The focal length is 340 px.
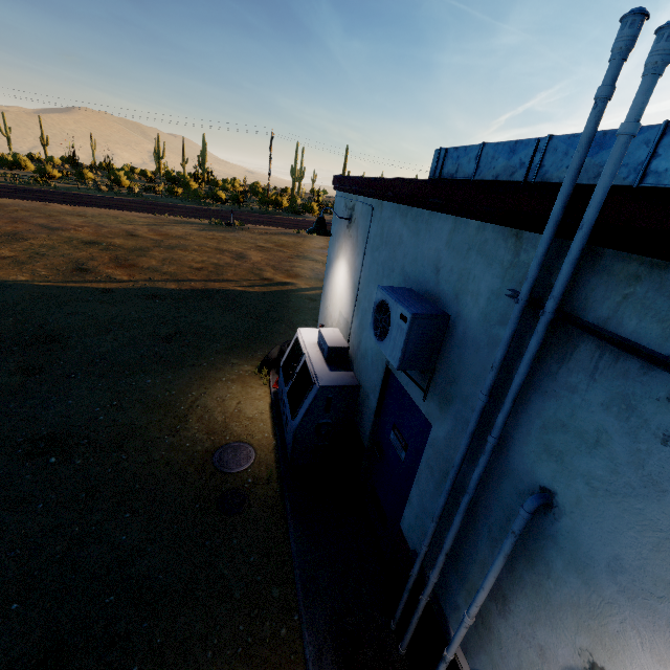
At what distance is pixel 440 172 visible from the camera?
486 cm

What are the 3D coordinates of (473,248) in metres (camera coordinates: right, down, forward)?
(1.10, -0.69, 2.66)

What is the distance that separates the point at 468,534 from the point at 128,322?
9848mm

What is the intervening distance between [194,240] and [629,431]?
869 inches

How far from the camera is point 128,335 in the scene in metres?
8.82

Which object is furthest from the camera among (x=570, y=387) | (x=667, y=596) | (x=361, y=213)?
(x=361, y=213)

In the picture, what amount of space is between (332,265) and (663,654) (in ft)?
19.9

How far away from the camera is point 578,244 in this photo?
171cm

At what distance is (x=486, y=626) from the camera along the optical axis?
240 centimetres

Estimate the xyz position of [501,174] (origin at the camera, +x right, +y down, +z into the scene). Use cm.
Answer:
(186, -179, 374)

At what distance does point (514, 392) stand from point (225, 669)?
361cm

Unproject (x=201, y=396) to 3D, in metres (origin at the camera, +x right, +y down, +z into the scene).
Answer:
(-2.70, 1.24, 6.77)

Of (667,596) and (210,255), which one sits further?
(210,255)

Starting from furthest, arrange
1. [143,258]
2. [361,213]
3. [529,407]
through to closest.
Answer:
[143,258] → [361,213] → [529,407]

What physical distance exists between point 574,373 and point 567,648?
1.49 metres

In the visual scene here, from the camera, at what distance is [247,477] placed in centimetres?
508

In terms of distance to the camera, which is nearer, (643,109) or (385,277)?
(643,109)

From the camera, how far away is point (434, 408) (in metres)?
3.10

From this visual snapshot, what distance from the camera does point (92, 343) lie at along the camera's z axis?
8.26 metres

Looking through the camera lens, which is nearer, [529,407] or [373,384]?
[529,407]

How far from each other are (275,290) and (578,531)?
42.8 feet

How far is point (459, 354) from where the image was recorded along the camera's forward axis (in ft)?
9.15

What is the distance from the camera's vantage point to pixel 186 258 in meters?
16.5
